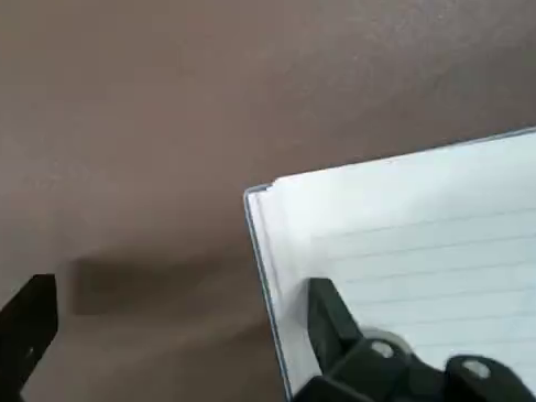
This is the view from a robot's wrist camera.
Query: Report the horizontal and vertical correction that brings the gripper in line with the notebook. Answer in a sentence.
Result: The alignment correction needed for the notebook in the tool frame is 8.3 cm right and 2.1 cm up.
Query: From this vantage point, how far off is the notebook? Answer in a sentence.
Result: Looking through the camera, the notebook is about 13.9 cm away.
